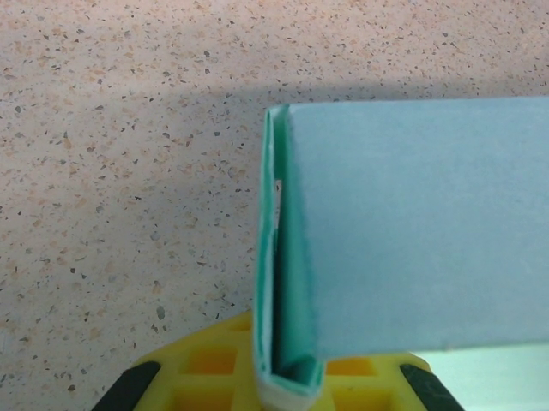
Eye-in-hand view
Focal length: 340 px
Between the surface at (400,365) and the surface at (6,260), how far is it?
About 6.1 inches

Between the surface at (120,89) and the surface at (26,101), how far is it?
About 1.7 inches

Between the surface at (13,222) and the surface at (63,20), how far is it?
About 4.5 inches

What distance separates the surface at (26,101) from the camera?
About 6.4 inches

